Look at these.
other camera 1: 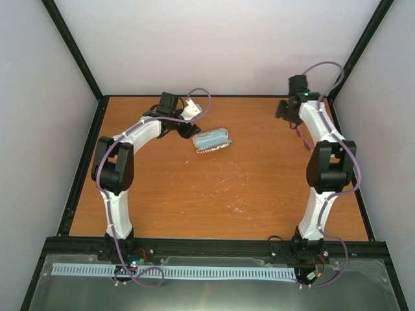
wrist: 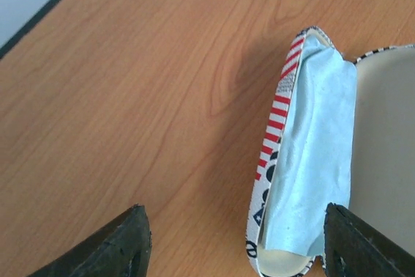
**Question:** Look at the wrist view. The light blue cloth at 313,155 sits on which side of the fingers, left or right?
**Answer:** right

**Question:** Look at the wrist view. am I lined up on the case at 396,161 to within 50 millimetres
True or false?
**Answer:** false

